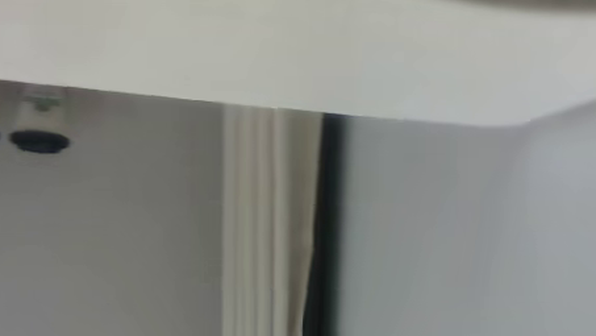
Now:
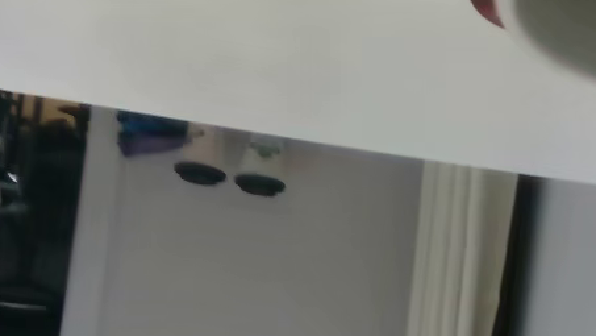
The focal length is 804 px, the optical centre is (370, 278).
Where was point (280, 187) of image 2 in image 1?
[64, 143]
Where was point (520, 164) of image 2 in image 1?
[317, 101]
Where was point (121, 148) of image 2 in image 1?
out of view
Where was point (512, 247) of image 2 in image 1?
[319, 187]
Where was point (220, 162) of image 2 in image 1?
out of view
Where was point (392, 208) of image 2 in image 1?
[192, 157]
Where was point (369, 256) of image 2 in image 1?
[172, 208]
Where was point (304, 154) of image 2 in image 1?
[87, 104]
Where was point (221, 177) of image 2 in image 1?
out of view
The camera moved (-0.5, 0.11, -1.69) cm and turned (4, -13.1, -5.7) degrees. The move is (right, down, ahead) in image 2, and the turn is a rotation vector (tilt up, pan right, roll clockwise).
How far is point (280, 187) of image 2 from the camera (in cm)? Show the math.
In image 1: (64, 143)
Lens distortion: small
Without the rotation = (64, 143) rotated by (-4, 13.1, 5.7) degrees = (273, 187)
Disparity in x = 273 − 280 = -7 px, too small to triangulate
Depth by eye ≈ 134.9 cm
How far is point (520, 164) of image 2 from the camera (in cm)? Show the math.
In image 1: (317, 101)
Lens distortion: small
Without the rotation = (317, 101) rotated by (-4, 13.1, 5.7) degrees = (517, 162)
Disparity in x = 517 − 520 = -3 px, too small to triangulate
Depth by eye ≈ 57.2 cm
